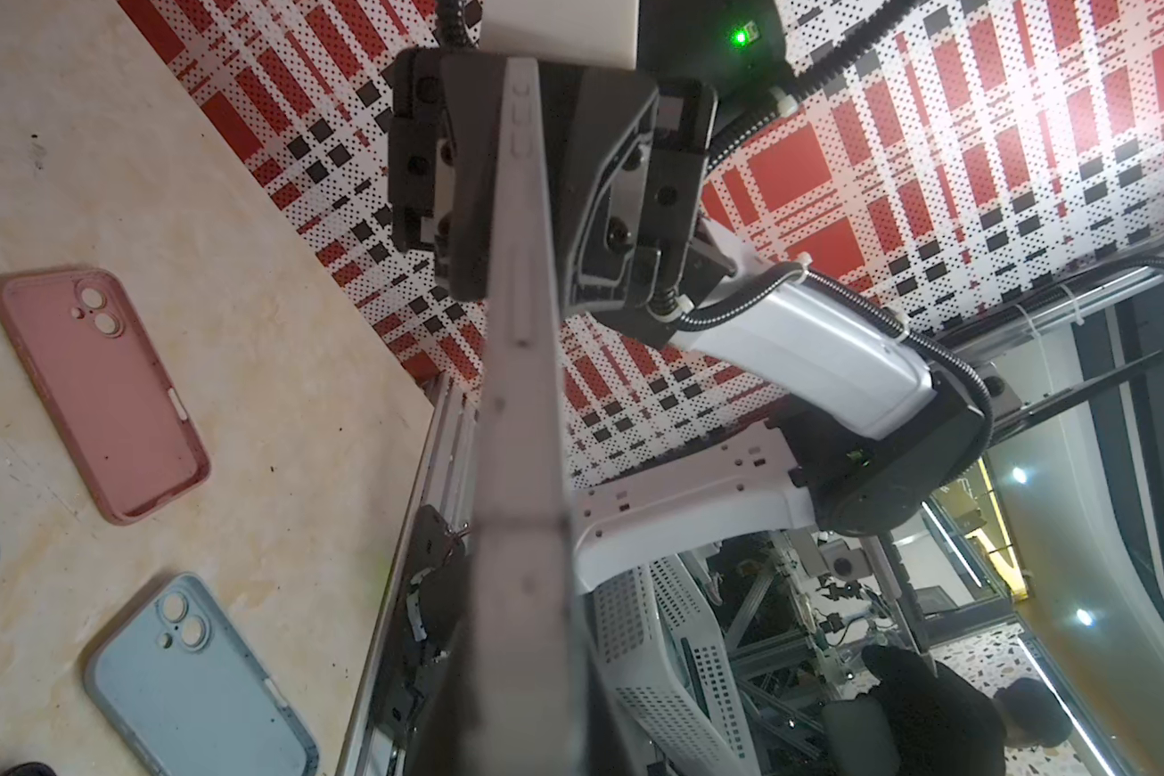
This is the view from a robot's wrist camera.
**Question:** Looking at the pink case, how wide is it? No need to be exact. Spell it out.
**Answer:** seven centimetres

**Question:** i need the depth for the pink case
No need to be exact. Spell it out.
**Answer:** thirty-seven centimetres

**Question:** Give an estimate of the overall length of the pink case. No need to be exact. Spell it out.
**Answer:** fifteen centimetres

